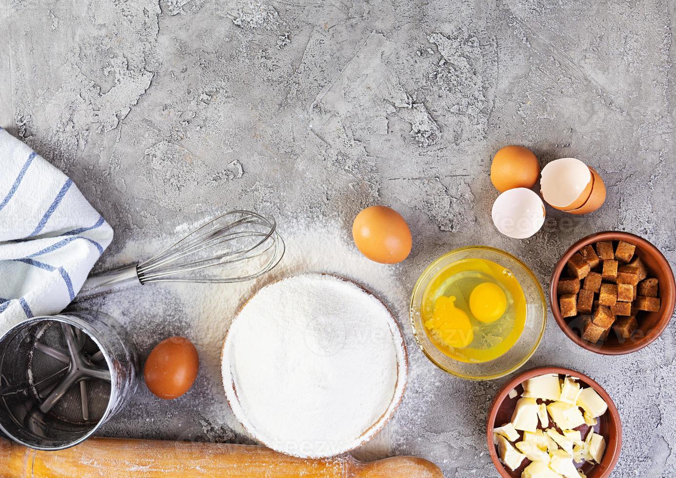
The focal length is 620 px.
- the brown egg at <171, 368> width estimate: 45 millimeters.
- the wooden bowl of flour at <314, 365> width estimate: 162 millimeters.
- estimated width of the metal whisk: 51 millimeters.
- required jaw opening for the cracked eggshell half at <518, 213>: 45 millimeters.
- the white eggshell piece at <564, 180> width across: 47 millimeters.
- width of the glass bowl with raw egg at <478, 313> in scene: 122 millimeters.
